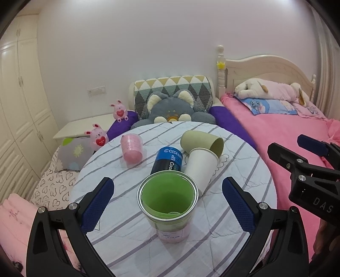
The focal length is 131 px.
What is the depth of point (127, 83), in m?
1.178
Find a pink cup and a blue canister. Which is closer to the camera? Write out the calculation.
Pink cup: pixel (131, 149), depth ~ 34.0 cm
Blue canister: pixel (169, 160), depth ~ 27.6 cm
Depths: 27.6 < 34.0
Answer: blue canister
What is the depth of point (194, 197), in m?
0.129
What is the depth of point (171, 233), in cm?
13.5
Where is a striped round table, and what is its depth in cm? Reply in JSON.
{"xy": [244, 170], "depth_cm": 28.8}
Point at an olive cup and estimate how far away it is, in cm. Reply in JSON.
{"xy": [202, 143], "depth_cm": 30.1}
